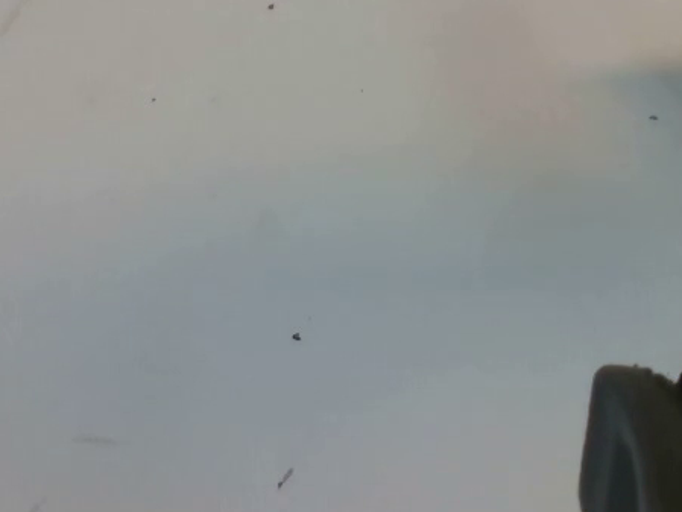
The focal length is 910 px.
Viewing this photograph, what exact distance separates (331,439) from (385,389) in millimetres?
22

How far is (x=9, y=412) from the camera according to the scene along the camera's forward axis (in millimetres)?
275

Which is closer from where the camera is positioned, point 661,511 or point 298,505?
point 661,511

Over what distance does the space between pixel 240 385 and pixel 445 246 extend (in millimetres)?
83

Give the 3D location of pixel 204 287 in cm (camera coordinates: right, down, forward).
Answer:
(-4.5, 1.1, 30.3)

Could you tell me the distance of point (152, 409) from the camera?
270 mm

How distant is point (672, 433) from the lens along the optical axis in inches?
3.70

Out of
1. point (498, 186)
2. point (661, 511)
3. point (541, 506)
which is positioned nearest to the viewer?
point (661, 511)

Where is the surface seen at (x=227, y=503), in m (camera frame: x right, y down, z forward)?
(-0.030, 0.066, 0.246)

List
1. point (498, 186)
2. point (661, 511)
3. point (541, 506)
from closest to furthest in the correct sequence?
point (661, 511)
point (541, 506)
point (498, 186)

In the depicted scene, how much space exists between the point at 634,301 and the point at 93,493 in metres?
0.166

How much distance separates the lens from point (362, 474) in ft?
0.811

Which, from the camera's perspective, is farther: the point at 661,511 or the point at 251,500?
the point at 251,500

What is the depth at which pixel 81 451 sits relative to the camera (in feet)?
0.861

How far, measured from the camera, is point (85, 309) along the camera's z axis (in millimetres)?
302

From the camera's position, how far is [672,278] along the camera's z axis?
0.929 feet

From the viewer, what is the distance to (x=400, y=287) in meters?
0.294

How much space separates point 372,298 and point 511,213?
0.059 metres

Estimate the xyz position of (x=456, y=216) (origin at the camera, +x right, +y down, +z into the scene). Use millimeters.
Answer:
(39, -14, 314)

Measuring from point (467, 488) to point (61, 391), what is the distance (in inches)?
4.93

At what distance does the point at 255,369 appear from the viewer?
0.908ft

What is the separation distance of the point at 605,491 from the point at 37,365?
0.221m
